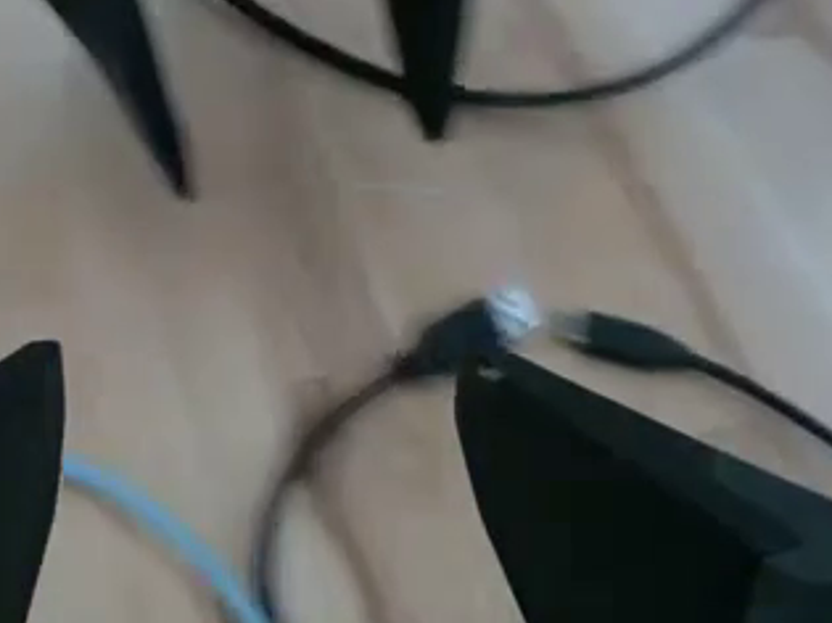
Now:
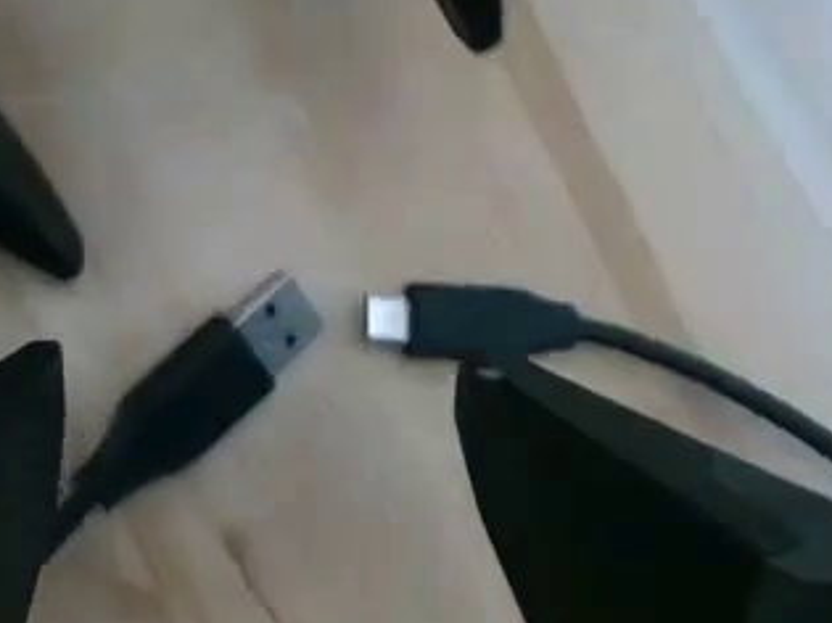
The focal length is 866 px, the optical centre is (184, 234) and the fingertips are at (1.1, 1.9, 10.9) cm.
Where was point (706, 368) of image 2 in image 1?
[777, 399]
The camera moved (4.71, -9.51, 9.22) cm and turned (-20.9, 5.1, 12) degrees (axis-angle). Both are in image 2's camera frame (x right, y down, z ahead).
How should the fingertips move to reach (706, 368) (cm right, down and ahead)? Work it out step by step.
Same point in image 1: (777, 399)
Lens distortion: small
Without the rotation = (777, 399) rotated by (20.9, -5.1, -12) degrees = (669, -35)
Disparity in y = -35 − 368 = -403 px
Pixels from centre = -35 − 234 = -269 px
Depth = (focal length × move down − pixels from centre × move ahead) / disparity = (866 × (-9.51) − (-269) × 9.22) / (-403) = (-8235.66 − (-2480.18)) / (-403) = -5755.48 / (-403) = 14.3 cm
Right of the camera = (x − centre x) × depth / focal length = (706 − 184) × 14.3 / 866 = 8.6 cm
Down from the camera = (y − centre y) × depth / focal length = (368 − 234) × 14.3 / 866 = 2.2 cm
Offset = (right, down, depth) − fingertips = (8.6, 2.2, 14.3) − (1.1, 1.9, 10.9) = (7.5, 0.3, 3.4) cm
If I closed now, would that point be between the fingertips? no
